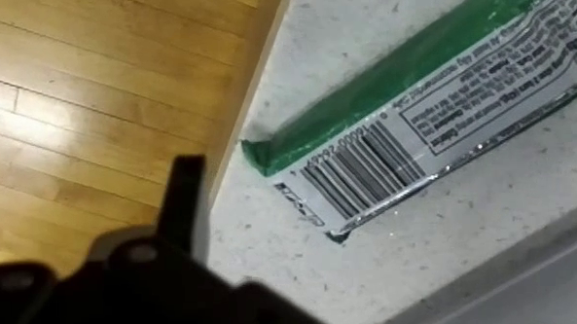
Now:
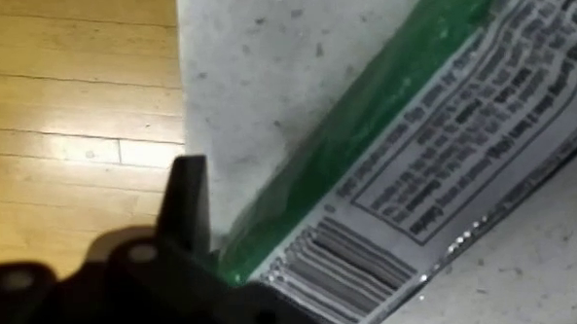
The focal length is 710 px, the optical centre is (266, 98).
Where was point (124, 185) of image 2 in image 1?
[10, 134]
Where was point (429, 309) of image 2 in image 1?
[398, 224]
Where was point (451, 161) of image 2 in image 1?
[476, 98]
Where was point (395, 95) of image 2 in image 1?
[452, 46]
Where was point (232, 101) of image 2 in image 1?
[319, 30]
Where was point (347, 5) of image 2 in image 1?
out of view
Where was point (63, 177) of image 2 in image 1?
out of view
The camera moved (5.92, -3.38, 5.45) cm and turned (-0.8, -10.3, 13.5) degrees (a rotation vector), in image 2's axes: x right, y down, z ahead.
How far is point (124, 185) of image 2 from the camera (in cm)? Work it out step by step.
In image 1: (10, 134)
Lens distortion: small
Corrected for the turn = (10, 134) rotated by (0.8, 10.3, -13.5) degrees = (159, 164)
Disparity in x = 159 - 124 = 35 px
Pixels from centre = 159 - 266 = -107 px
Depth = (focal length * move right - pixels from centre * move ahead) / disparity = (710 * 5.92 - (-107) * 5.45) / 35 = (4203.2 - (-583.15)) / 35 = 4786.35 / 35 = 136.8 cm
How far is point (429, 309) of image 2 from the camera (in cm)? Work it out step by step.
In image 1: (398, 224)
Lens distortion: small
Corrected for the turn = (398, 224) rotated by (0.8, 10.3, -13.5) degrees = (561, 169)
Disparity in y = 169 - 309 = -140 px
Pixels from centre = 169 - 98 = 71 px
Depth = (focal length * move down - pixels from centre * move ahead) / disparity = (710 * (-3.38) - 71 * 5.45) / (-140) = (-2399.8 - 386.95) / (-140) = -2786.75 / (-140) = 19.9 cm
